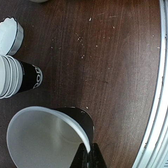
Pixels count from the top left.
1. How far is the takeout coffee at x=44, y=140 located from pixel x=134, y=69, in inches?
9.1 inches
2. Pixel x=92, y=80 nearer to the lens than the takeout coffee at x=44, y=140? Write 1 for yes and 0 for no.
0
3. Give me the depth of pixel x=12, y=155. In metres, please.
0.088 metres
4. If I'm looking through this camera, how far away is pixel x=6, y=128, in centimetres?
35.7 centimetres
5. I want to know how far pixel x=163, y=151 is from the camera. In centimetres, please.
23.4 centimetres
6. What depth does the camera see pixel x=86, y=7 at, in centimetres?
27.3 centimetres
